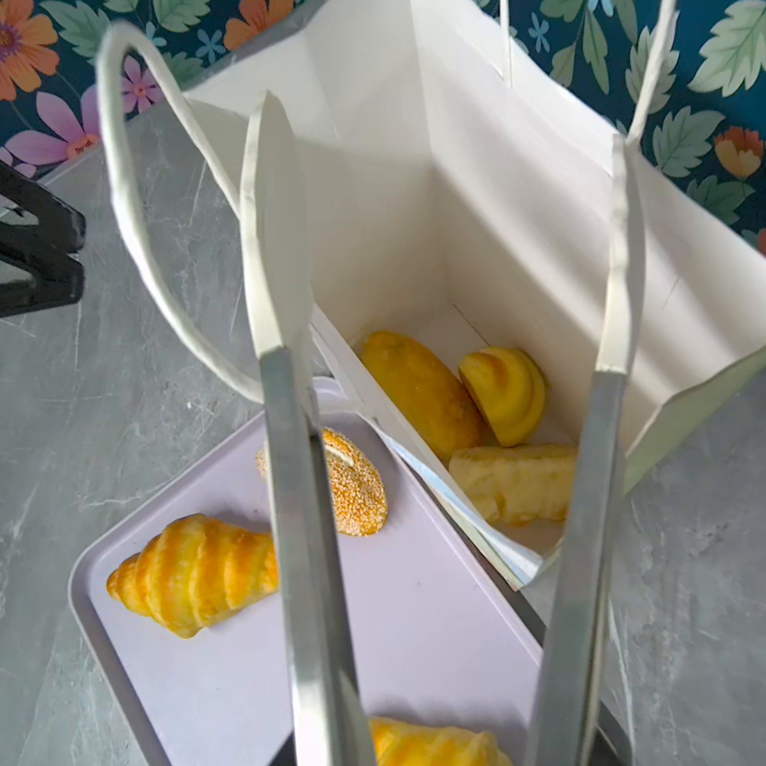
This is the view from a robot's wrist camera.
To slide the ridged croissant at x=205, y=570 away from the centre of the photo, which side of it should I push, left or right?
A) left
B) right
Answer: B) right
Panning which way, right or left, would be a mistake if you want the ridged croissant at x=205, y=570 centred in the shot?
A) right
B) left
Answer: A) right
